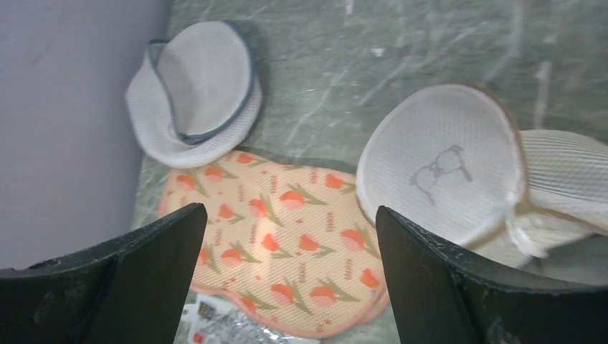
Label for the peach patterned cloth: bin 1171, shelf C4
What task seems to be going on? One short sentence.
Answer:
Someone or a robot seems to be picking up or sorting soft fabric items on a dark surface.
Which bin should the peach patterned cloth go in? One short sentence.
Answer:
It should go in bin 1171.
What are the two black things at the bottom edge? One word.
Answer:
Fingers
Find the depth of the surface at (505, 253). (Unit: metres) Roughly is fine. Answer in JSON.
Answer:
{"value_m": 0.23}
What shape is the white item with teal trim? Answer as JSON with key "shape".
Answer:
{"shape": "rounded"}
